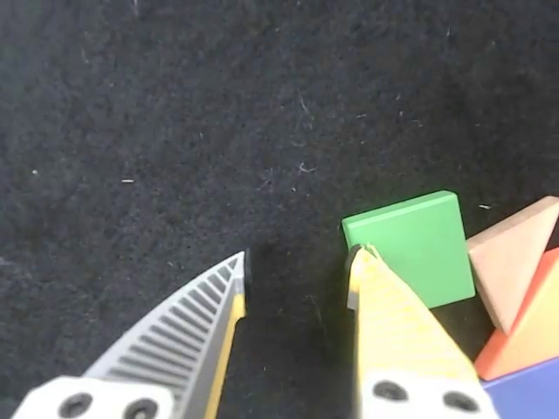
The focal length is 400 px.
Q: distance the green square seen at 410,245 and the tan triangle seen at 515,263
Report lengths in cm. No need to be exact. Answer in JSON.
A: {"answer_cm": 4}
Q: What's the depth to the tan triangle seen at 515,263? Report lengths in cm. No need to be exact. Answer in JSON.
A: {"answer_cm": 13}
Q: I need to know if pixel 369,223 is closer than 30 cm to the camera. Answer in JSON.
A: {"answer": true}
